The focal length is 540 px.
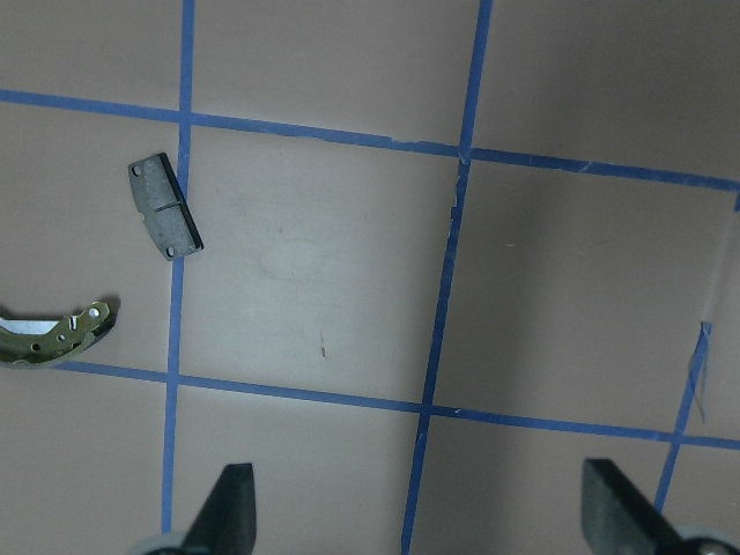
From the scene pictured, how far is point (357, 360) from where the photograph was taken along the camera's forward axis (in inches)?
19.59

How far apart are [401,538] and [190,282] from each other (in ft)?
1.069

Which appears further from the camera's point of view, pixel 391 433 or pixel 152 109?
pixel 391 433

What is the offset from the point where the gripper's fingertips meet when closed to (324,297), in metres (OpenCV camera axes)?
(-0.057, -0.041, 0.325)

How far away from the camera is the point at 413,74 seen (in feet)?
1.455

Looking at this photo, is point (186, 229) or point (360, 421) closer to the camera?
point (186, 229)

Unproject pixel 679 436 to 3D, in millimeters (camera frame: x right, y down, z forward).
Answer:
(291, 149, 508)

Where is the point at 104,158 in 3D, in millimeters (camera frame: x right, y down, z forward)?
(-232, -104, 463)

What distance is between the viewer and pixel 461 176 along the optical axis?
0.460 metres

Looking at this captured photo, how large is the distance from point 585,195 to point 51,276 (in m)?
0.480

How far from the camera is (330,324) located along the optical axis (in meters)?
0.491

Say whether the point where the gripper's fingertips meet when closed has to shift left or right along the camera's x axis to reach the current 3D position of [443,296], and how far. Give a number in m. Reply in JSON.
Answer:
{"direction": "right", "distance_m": 0.051}

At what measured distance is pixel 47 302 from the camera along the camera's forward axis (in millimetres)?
491

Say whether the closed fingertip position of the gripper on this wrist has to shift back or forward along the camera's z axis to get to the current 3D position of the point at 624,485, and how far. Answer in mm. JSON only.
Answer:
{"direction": "back", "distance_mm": 33}

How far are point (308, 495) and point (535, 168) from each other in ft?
1.232

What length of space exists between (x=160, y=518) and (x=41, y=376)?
182 mm

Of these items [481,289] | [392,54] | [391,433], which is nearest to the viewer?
[392,54]

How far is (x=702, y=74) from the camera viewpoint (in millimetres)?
439

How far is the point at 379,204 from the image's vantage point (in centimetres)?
46.7

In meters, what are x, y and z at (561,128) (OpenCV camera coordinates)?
(0.158, -0.127, 0.450)

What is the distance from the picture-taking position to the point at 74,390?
50.9 cm

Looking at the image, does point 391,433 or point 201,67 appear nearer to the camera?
point 201,67

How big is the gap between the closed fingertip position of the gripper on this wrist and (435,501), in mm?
404

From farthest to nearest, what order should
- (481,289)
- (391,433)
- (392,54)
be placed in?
(391,433) → (481,289) → (392,54)

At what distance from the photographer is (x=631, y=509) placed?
0.118m

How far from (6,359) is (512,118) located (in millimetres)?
491

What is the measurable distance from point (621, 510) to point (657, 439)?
1.491ft
